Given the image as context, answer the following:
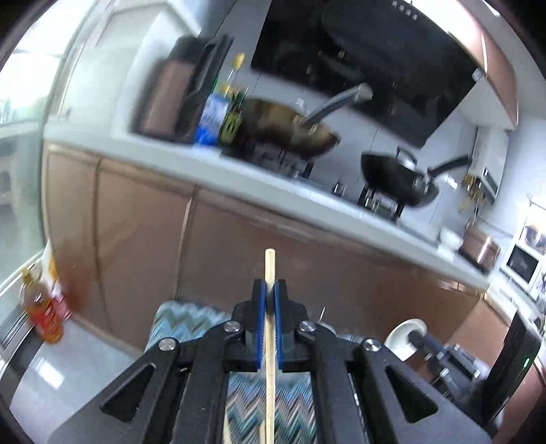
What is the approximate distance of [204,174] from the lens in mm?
348

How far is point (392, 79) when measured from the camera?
1.756 feet

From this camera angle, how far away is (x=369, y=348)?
6.3cm

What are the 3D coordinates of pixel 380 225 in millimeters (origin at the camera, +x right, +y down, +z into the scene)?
(228, -9, 392)

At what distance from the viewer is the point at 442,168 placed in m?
0.395

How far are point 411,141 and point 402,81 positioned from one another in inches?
14.82

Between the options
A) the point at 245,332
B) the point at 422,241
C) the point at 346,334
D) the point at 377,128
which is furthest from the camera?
the point at 377,128

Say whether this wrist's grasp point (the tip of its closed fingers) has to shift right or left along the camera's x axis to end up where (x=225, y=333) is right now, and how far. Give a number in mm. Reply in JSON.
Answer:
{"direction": "left", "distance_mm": 17}

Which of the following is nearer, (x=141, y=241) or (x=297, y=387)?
(x=297, y=387)

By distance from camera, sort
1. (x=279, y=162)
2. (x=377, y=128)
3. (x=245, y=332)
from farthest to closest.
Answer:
1. (x=377, y=128)
2. (x=279, y=162)
3. (x=245, y=332)

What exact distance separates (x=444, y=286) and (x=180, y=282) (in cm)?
77.9

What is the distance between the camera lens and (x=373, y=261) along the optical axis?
0.431 meters

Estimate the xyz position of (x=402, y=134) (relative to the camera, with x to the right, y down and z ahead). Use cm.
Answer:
(63.9, -46.3, 78.6)

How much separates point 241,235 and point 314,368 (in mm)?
351

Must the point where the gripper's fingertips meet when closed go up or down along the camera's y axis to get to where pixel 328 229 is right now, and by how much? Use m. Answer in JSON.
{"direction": "up", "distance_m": 0.036}

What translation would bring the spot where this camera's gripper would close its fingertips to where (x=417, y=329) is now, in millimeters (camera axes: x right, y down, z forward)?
(166, 78, 44)

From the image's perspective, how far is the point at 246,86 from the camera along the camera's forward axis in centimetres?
76.5

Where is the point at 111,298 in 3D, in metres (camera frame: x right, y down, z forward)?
(-0.487, 0.209, 0.479)

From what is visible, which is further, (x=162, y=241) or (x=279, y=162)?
(x=279, y=162)

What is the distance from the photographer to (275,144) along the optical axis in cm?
58.1

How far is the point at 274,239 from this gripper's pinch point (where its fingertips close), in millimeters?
276

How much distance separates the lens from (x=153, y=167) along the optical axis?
1.115 feet

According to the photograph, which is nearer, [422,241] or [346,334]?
[422,241]

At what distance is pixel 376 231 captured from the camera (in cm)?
39.4

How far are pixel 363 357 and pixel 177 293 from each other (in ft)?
1.611

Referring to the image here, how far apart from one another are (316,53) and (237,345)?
0.916 m

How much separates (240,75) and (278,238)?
2.603 feet
